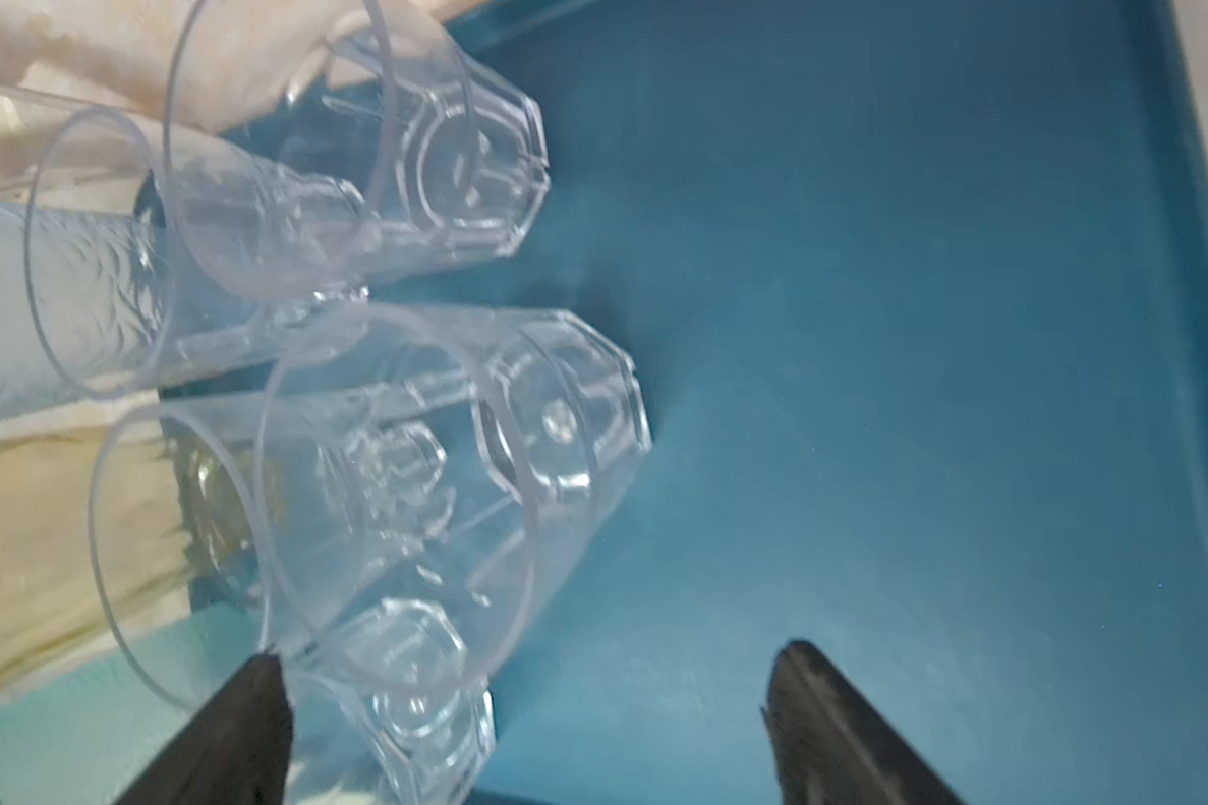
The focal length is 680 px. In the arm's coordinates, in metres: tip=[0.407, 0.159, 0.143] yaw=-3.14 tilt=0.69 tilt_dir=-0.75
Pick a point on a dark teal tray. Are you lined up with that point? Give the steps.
Dark teal tray: at (877, 219)
Where the gripper would land if it went straight down: (757, 480)
Error right in the image ≈ 0.032 m
Error up in the image ≈ 0.071 m
Image right, in the arm's axes = (cos(yaw), sin(yaw)) = (cos(-3.14), sin(-3.14)) = (-1.000, -0.002)
Image up, in the arm's axes = (-sin(yaw), cos(yaw)) = (0.002, -1.000)
Move = error right × image right + error up × image up = 0.032 × (-1.000, -0.002) + 0.071 × (0.002, -1.000) = (-0.032, -0.071) m
Target = tip + move = (0.407, 0.159) + (-0.032, -0.071) = (0.375, 0.088) m
Distance to move = √((-0.032)² + (-0.071)²) = 0.078 m
Lined up (within 0.02 m)? 0.078 ≥ 0.02, so no
